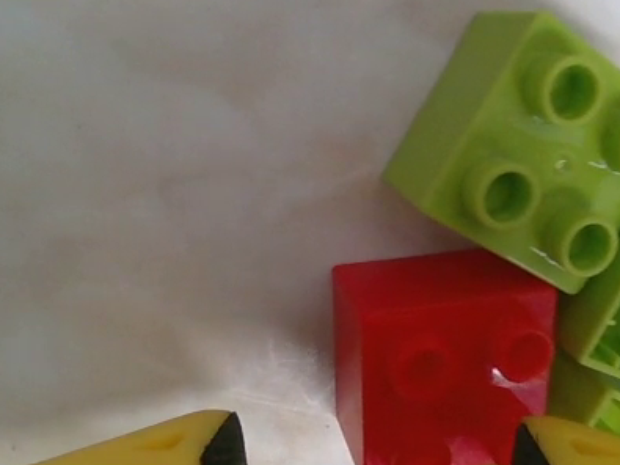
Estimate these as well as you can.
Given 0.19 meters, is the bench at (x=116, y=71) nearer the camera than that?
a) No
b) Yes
b)

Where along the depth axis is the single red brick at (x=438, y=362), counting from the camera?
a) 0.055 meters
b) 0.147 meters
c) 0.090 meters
c)

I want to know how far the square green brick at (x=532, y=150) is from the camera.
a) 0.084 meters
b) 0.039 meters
a)

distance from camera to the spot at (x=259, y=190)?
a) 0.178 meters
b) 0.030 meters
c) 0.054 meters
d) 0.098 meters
d)

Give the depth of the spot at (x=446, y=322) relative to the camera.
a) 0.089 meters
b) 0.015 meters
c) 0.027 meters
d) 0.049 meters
a)

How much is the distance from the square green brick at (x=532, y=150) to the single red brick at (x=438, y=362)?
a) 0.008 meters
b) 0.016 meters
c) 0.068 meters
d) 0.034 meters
d)

